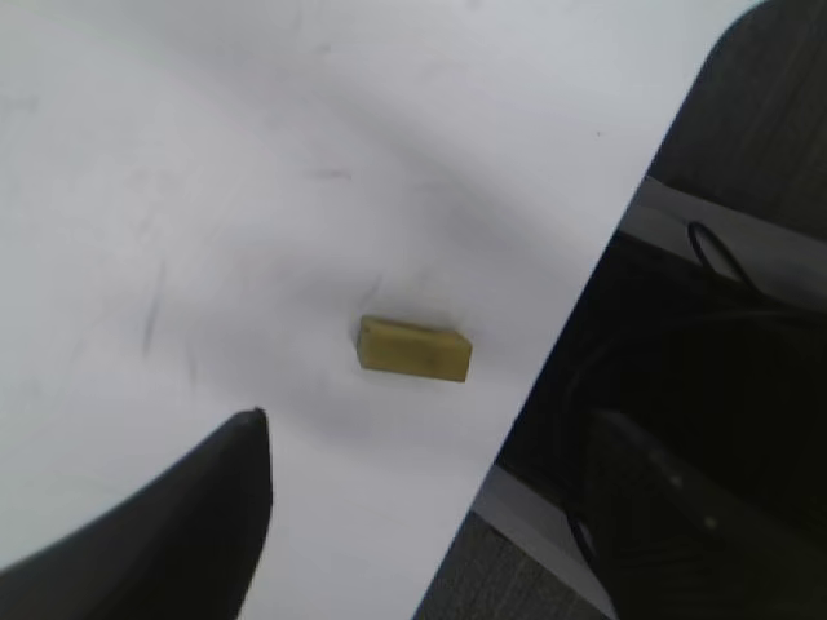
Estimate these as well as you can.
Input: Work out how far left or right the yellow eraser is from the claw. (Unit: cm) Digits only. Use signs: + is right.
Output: -0.3
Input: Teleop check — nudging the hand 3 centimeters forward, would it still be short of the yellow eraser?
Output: Yes.
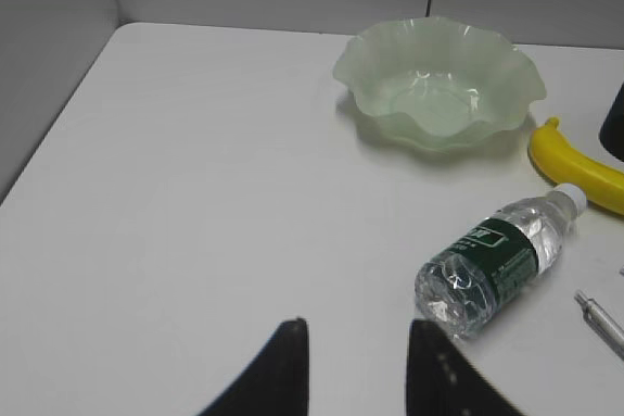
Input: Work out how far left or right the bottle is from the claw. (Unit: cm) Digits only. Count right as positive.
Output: +10.3
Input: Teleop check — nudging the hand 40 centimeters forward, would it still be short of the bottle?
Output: No.
